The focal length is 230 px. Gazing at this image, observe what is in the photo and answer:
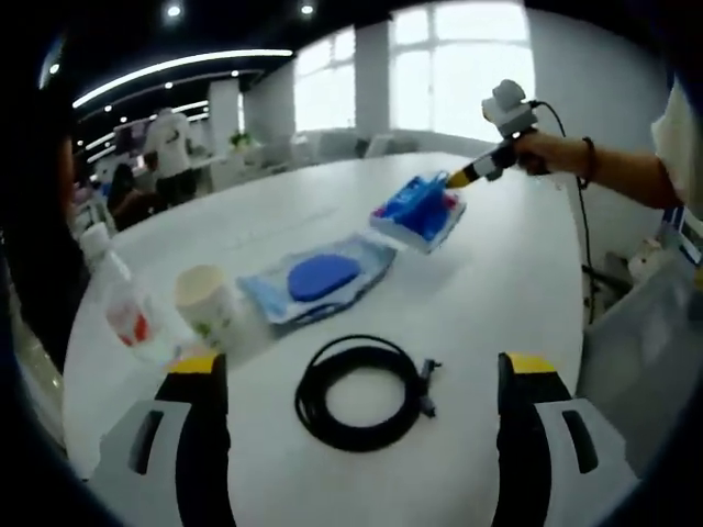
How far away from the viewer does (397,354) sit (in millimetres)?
209

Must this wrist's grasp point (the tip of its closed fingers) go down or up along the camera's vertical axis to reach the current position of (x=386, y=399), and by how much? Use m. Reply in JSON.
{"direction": "down", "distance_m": 0.074}

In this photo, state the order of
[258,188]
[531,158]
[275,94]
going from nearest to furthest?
[531,158]
[258,188]
[275,94]

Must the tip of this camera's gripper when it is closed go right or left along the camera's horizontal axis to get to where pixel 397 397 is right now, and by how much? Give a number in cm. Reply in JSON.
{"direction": "right", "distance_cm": 3.5}

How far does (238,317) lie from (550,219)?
0.861 m

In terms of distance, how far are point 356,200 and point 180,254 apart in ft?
1.539

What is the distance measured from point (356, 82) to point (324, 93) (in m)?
0.816

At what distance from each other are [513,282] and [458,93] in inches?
97.08

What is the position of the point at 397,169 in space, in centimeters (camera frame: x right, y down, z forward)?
(16.8, -41.4, 102.4)

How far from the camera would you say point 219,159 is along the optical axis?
236.3 cm

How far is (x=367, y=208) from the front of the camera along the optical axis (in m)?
0.574

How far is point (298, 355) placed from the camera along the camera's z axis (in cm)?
22.0

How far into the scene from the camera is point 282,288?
0.964 feet

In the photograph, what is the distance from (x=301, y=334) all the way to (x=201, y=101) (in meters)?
6.820

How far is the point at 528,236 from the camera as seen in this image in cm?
45.2

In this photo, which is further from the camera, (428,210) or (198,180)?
(198,180)

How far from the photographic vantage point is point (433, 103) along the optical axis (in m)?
2.109

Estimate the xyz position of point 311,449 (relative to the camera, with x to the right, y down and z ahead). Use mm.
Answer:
(-39, 152, 136)

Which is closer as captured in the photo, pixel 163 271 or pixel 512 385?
pixel 512 385

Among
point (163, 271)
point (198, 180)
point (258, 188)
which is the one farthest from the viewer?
point (198, 180)

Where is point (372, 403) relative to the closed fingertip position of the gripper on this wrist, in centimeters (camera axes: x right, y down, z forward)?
(1.3, 7.6, 5.1)

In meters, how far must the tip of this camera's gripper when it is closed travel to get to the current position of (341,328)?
0.132

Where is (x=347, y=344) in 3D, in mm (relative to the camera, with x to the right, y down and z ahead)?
(-14, 90, 234)

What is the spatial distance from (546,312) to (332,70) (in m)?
4.124

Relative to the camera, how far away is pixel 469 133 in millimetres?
1983

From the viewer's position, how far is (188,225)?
533 mm
